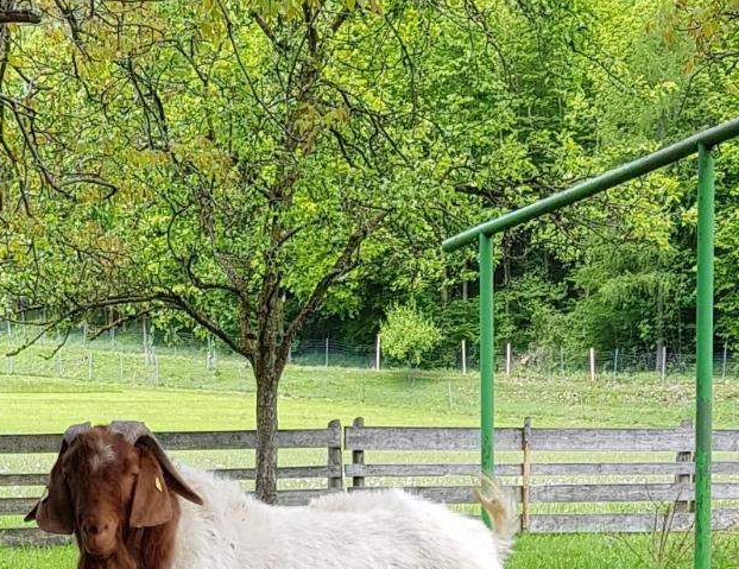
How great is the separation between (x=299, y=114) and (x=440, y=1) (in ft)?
6.19

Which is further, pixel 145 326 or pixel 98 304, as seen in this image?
pixel 145 326

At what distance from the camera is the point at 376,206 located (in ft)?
37.5

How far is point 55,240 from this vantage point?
11.4 metres

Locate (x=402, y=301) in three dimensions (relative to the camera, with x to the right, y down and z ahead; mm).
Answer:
(599, 332, 19809)

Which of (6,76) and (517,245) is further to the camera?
(517,245)

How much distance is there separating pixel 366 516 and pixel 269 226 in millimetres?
7771

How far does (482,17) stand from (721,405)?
15700 millimetres

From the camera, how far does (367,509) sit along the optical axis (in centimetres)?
430

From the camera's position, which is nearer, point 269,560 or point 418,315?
point 269,560

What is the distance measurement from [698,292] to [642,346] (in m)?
6.47

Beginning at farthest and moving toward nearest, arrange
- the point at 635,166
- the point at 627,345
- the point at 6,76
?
the point at 627,345, the point at 6,76, the point at 635,166

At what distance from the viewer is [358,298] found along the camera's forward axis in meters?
17.8

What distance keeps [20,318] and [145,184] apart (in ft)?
12.5

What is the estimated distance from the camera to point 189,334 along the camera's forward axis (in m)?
32.6

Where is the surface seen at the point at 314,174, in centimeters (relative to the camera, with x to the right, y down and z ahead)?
(-64, -125, 1171)

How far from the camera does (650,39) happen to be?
1037 inches

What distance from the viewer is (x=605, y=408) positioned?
1543 cm

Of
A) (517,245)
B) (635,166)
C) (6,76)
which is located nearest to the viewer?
(635,166)

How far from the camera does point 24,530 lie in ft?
39.2

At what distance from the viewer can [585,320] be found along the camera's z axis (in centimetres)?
1434

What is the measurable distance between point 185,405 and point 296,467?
18051 mm

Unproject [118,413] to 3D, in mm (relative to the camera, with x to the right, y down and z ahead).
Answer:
(-7054, 3628, 27925)
